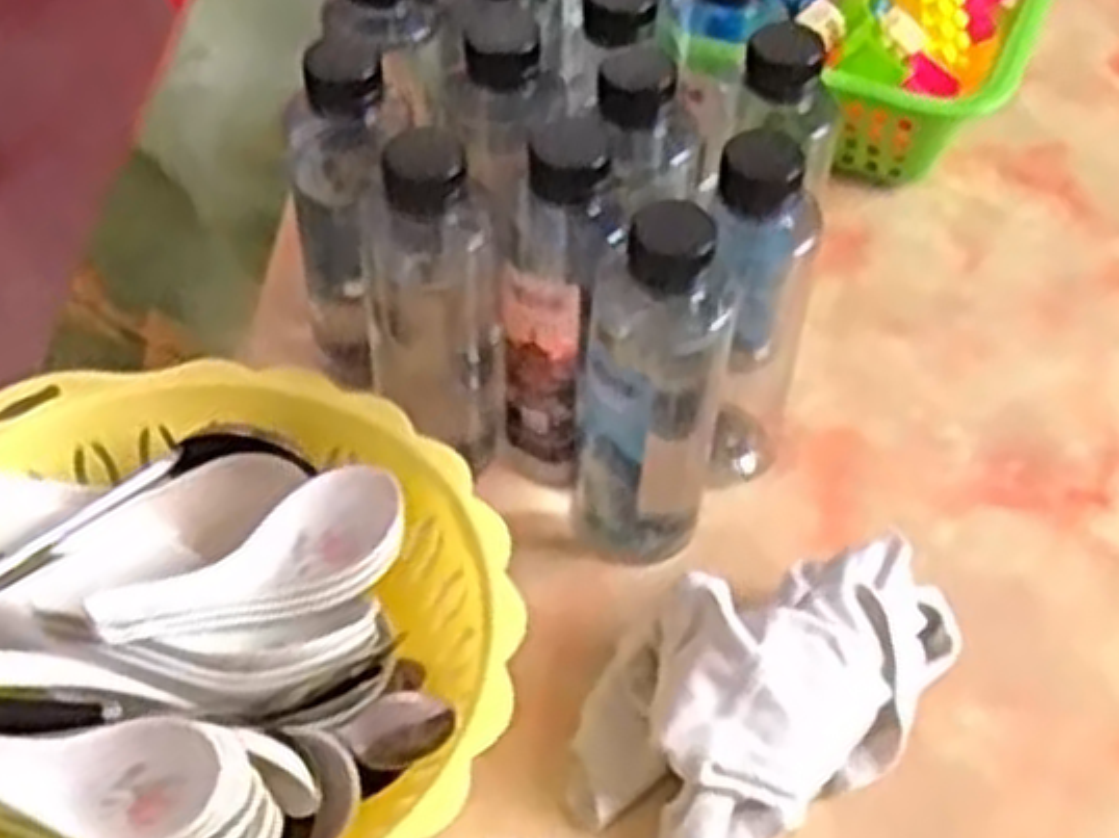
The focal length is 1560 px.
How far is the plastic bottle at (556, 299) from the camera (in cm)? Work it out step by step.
Edge pixels: (589, 113), (523, 471)
Real span ~ 15.0 cm
Apparent span = sqrt((589 - 523)**2 + (471 - 113)**2) = 364 px
Distance = focal length * real span / apparent span = 1560 * 15.0 / 364 = 64.3 cm
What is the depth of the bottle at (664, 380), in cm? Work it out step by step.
Edge pixels: (680, 198), (620, 561)
Real span ~ 14.5 cm
Apparent span = sqrt((680 - 620)**2 + (561 - 198)**2) = 368 px
Distance = focal length * real span / apparent span = 1560 * 14.5 / 368 = 61.5 cm
